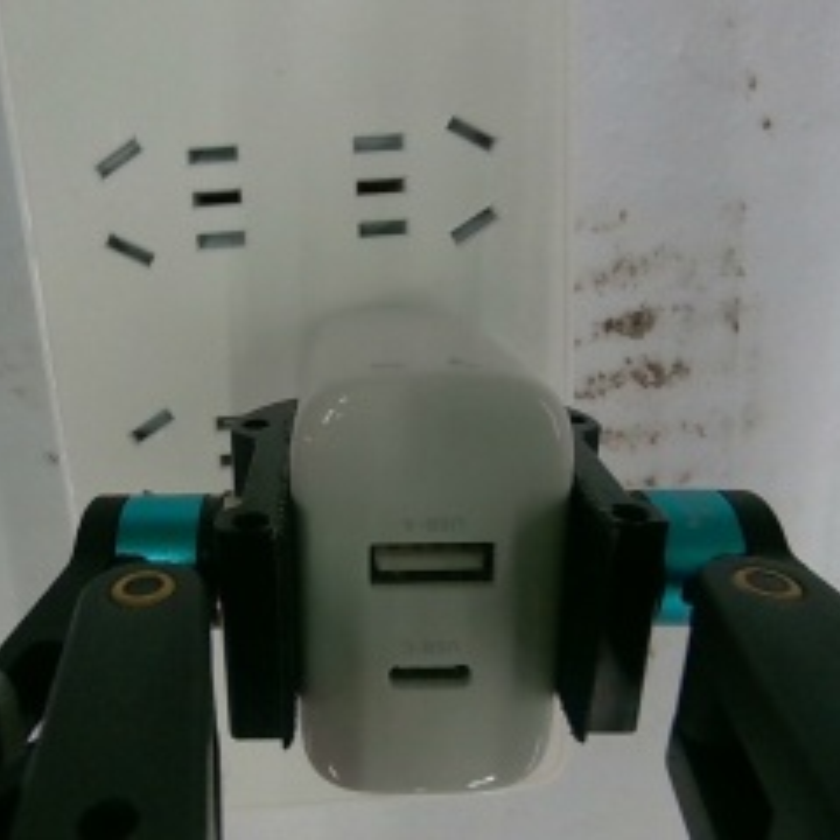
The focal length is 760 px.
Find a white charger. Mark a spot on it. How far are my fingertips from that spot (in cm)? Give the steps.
Where the fingertips would meet: at (388, 463), depth ≈ 11.2 cm
White charger: at (428, 428), depth ≈ 8.0 cm
Ahead = object depth - fingertip depth = 8.0 - 11.2 = -3.2 cm
Right of the fingertips ≈ 0.2 cm
Down from the fingertips ≈ -0.6 cm
Straight-line distance = sqrt(ahead^2 + right^2 + down^2) = sqrt((-3.2)^2 + 0.2^2 + (-0.6)^2) = 3.3 cm
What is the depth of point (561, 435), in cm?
8.2
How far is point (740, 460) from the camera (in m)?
0.160
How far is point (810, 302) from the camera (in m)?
0.153
